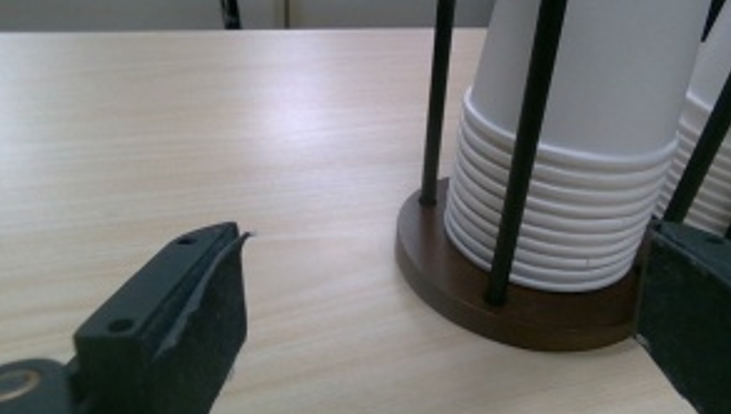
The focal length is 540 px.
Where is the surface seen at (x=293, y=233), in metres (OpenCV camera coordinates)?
(-0.030, 0.011, 0.228)

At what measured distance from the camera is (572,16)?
5.80 inches

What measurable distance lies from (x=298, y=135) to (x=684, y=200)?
201 mm

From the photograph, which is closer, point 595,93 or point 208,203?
point 595,93

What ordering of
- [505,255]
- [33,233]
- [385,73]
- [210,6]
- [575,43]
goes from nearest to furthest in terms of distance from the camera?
[575,43]
[505,255]
[33,233]
[385,73]
[210,6]

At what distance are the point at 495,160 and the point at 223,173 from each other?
144 mm

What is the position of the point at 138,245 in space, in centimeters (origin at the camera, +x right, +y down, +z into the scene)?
(-8.8, 1.5, 21.3)

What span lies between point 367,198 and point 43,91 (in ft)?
0.756

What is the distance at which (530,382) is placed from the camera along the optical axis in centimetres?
16.4

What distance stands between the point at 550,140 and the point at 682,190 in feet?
0.182

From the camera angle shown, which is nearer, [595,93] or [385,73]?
[595,93]

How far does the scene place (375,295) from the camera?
0.197 metres

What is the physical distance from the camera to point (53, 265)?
20.0cm

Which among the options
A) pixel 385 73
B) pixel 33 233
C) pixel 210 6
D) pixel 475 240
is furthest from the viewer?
pixel 210 6

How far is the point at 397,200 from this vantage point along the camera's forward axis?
0.843ft

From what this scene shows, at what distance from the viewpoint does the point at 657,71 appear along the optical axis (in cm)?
15.1

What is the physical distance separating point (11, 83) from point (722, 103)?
38.7 cm

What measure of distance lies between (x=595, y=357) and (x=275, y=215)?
13.9 centimetres

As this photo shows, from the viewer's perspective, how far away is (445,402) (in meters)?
0.157

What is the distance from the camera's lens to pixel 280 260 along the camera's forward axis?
0.211m

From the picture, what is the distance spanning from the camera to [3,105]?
32.0 cm

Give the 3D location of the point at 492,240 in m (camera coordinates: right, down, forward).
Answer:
(0.044, 0.012, 0.186)

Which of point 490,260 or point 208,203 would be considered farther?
point 208,203
